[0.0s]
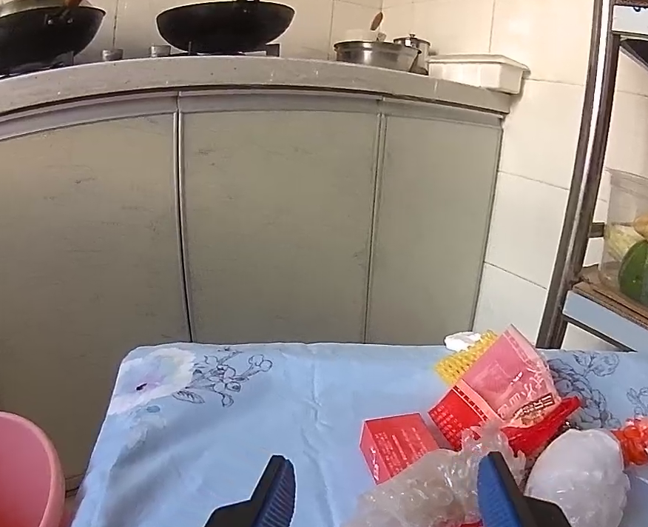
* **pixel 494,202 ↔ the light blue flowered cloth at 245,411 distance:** 97.4 cm
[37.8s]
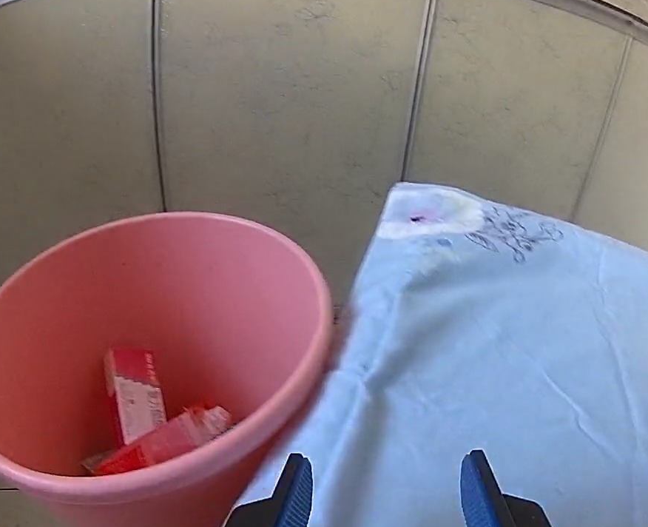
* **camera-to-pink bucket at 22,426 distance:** 22.5 cm
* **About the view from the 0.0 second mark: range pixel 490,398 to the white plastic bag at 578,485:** 11.2 cm
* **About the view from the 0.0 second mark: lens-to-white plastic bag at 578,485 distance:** 17.8 cm
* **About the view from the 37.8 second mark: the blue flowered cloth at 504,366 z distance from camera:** 22.5 cm
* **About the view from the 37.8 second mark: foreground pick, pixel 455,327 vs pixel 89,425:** pixel 455,327
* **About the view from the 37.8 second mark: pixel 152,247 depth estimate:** 32.9 cm
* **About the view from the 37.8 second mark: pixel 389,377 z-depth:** 20.9 cm
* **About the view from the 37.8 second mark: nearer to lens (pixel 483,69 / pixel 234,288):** pixel 234,288
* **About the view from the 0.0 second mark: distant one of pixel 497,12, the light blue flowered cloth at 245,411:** pixel 497,12
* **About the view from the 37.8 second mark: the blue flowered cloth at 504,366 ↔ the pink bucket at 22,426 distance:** 29.0 cm
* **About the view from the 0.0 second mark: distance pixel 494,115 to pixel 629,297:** 69.5 cm
